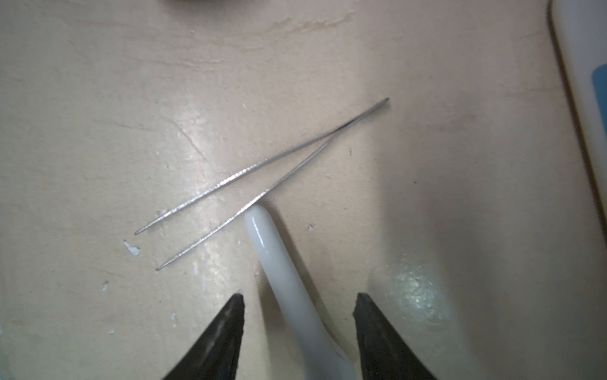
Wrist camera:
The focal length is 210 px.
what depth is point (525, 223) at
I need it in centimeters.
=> 12 cm.
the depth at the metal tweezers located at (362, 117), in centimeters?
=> 11 cm.
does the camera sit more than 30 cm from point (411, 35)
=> Nope.
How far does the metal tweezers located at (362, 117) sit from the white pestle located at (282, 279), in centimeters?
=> 9 cm.
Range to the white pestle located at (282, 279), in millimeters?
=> 109 mm.
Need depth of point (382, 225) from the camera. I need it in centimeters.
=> 11 cm.
